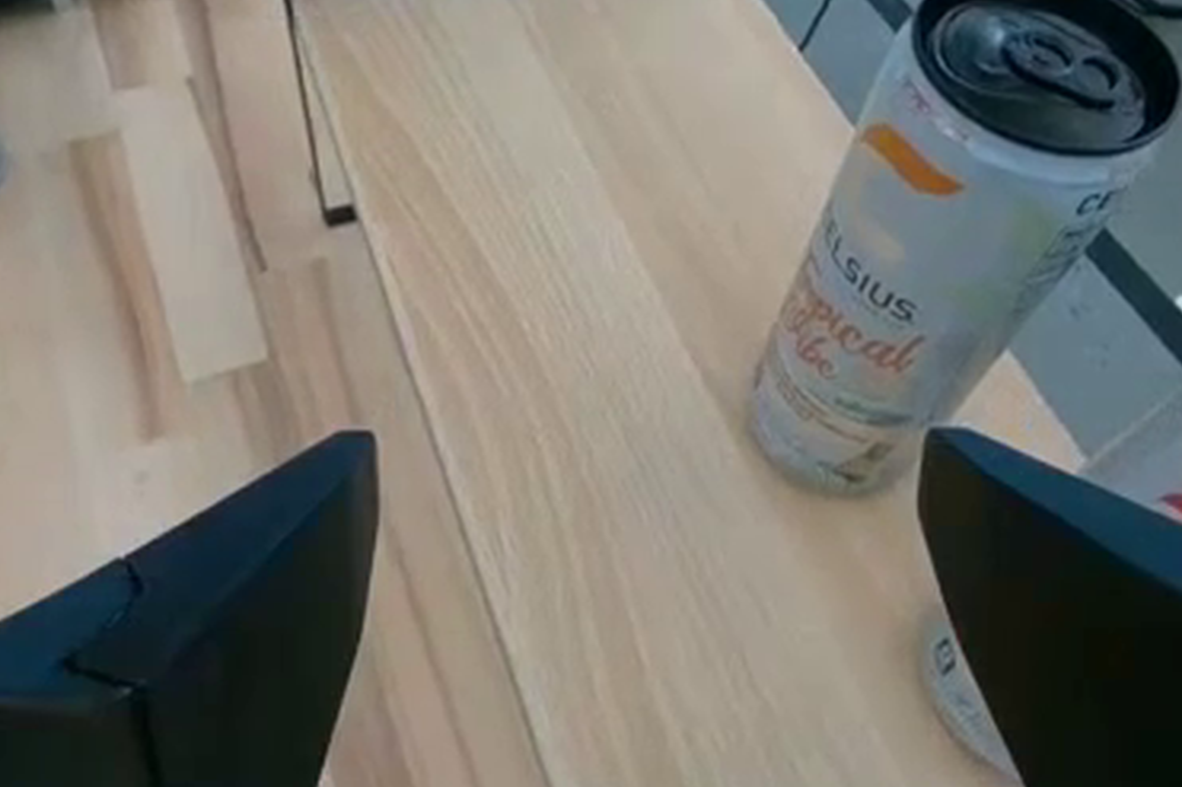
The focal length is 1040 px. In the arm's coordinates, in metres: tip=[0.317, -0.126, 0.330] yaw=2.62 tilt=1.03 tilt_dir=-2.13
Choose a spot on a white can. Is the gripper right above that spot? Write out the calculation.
White can: pixel (1024, 93)
Spot straight below the gripper: below the image
Error right in the image ≈ 0.083 m
Error up in the image ≈ 0.106 m
Image right, in the arm's axes = (cos(yaw), sin(yaw)) = (cos(2.62), sin(2.62)) = (-0.867, 0.498)
Image up, in the arm's axes = (-sin(yaw), cos(yaw)) = (-0.498, -0.867)
Move = error right × image right + error up × image up = 0.083 × (-0.867, 0.498) + 0.106 × (-0.498, -0.867) = (-0.125, -0.051) m
New position = tip + move = (0.317, -0.126) + (-0.125, -0.051) = (0.192, -0.177) m
Length of the move = √((-0.125)² + (-0.051)²) = 0.135 m
Lined up (within 0.02 m)? 0.135 ≥ 0.02, so no
